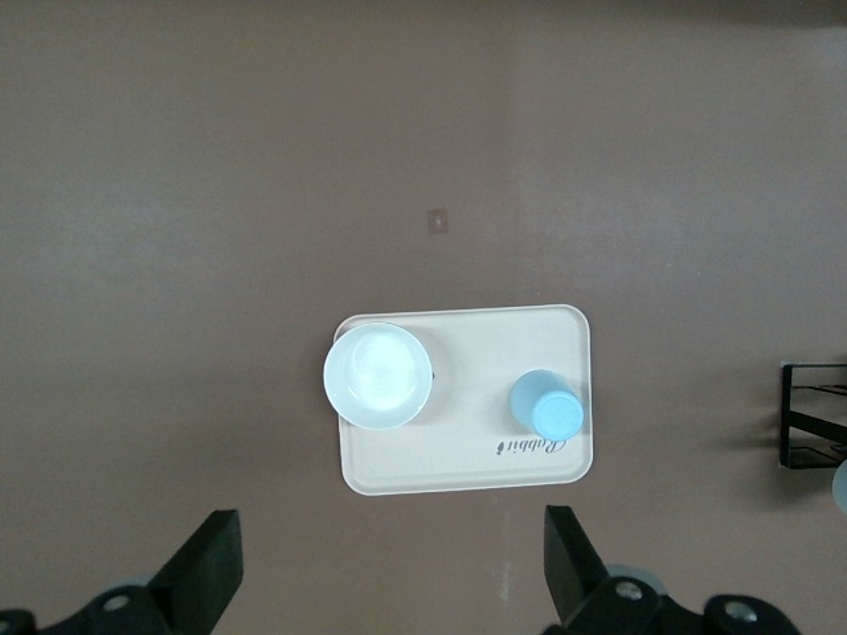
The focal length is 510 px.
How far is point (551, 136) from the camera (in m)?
0.608
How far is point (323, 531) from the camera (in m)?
0.628
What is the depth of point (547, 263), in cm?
61.8
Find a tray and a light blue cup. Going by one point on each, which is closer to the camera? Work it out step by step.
Tray: at (463, 443), depth ≈ 62.7 cm
Light blue cup: at (545, 406), depth ≈ 54.0 cm
Depths: 54.0 < 62.7
Answer: light blue cup
